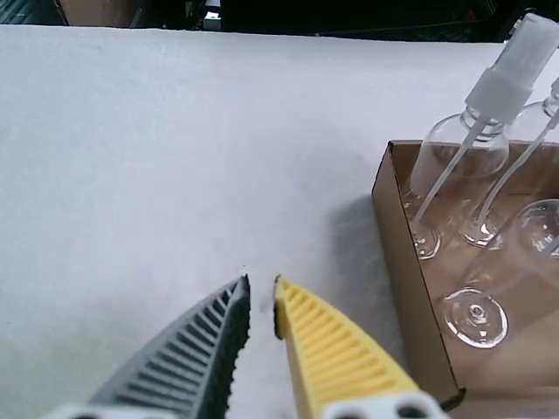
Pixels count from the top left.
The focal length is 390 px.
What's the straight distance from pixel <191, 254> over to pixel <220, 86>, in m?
~0.181 m
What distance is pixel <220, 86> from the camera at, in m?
About 0.370 m from the camera.
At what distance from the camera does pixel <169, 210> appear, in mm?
It's roughly 283 mm from the lens.
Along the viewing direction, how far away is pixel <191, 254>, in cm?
Roughly 26.2 cm.
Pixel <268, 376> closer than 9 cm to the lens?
nope
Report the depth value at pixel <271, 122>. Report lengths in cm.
That's 34.4 cm.
